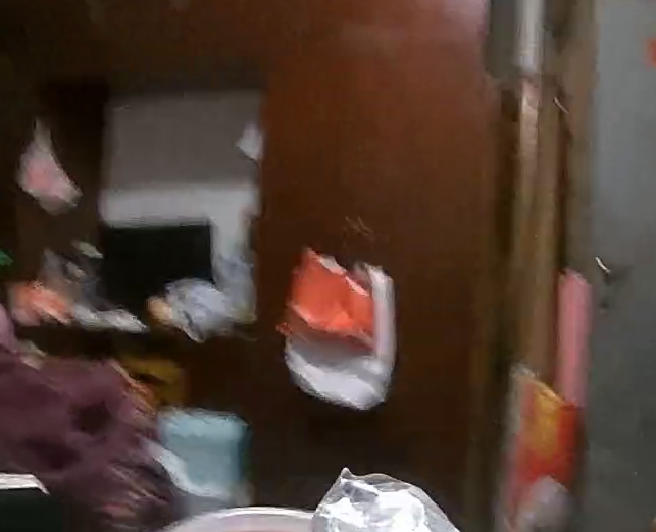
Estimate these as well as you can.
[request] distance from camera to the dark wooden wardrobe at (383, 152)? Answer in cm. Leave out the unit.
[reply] 242.3
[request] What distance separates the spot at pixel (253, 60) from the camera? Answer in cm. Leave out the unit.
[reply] 269.3
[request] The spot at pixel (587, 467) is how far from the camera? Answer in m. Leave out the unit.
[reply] 2.425
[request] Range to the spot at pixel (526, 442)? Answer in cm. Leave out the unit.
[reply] 236.8
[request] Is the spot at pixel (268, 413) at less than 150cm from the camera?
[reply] No
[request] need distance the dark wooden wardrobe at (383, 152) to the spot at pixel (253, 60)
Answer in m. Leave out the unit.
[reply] 0.649
